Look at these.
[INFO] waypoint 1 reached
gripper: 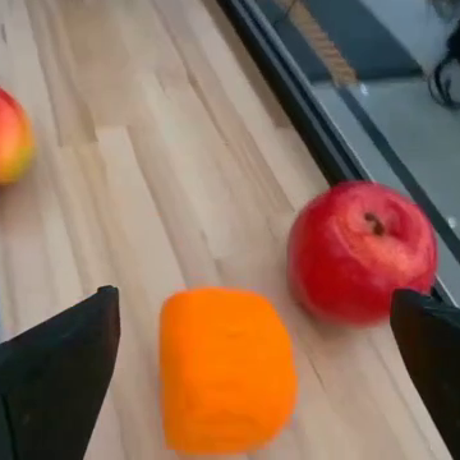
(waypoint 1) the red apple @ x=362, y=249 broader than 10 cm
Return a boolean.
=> False
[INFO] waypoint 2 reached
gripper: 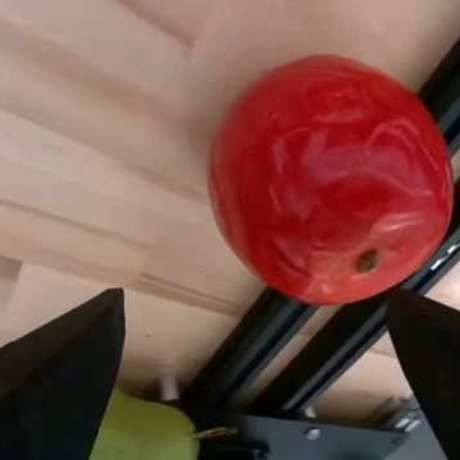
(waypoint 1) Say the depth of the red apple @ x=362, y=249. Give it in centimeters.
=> 20.2 cm.
